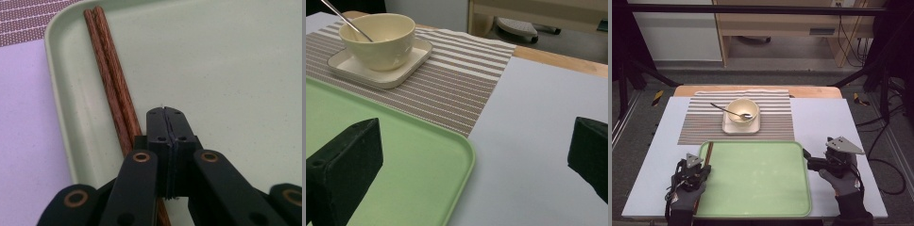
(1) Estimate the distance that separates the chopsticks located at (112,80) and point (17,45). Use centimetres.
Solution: 7.6
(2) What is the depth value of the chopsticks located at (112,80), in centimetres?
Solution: 13.1
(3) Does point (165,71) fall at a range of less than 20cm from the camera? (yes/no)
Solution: Yes.
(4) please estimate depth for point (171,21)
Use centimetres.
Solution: 16.2
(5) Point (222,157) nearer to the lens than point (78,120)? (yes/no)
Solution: Yes.
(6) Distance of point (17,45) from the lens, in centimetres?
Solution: 14.1
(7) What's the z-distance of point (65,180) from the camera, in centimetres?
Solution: 10.4
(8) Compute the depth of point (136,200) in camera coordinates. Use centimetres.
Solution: 5.3
